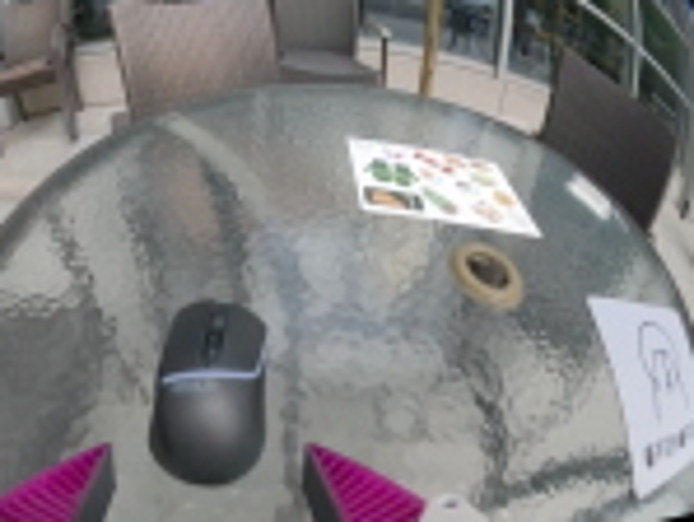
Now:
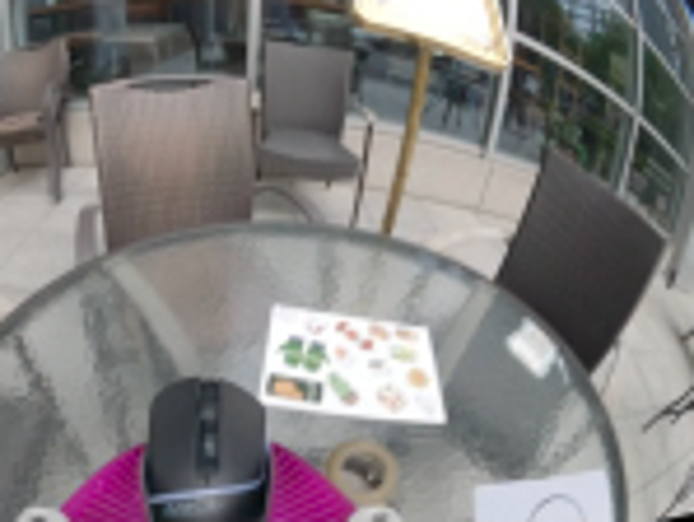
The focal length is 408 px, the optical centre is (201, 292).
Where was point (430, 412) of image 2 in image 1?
[525, 227]
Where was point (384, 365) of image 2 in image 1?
[470, 187]
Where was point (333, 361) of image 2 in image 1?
[421, 179]
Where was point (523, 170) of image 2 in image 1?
[536, 91]
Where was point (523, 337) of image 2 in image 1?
[580, 186]
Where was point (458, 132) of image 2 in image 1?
[469, 55]
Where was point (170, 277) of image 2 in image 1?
[231, 123]
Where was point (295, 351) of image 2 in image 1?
[382, 171]
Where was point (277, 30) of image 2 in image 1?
out of view
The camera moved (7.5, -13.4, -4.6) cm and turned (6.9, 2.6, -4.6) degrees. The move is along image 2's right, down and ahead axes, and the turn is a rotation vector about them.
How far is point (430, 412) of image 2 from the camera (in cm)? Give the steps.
In image 1: (525, 227)
Lens distortion: too large to triangulate
Estimated depth ≈ 38.9 cm
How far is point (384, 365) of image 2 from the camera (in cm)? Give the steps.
In image 1: (470, 187)
Lens distortion: too large to triangulate
Estimated depth ≈ 44.5 cm
